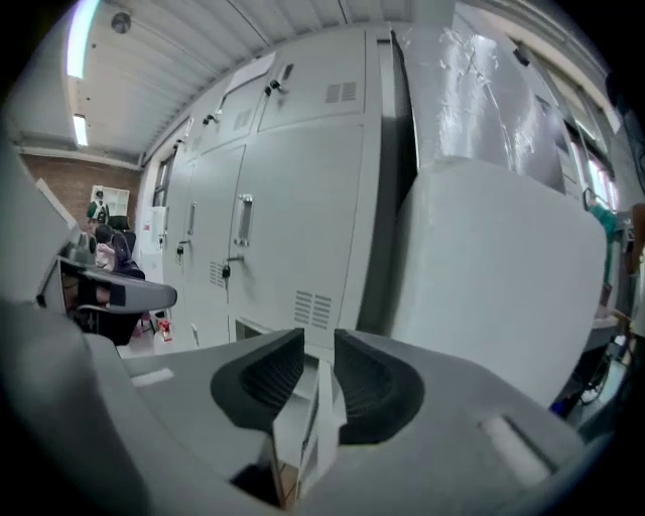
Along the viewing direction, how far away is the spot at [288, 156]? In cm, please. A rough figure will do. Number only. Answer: 28
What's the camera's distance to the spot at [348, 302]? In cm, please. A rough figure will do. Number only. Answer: 25
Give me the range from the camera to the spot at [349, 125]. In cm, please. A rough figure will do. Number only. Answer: 23
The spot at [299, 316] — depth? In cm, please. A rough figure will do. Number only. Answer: 28
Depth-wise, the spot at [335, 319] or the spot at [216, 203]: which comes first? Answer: spot at [335, 319]
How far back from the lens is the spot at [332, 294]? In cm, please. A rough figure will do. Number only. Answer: 26
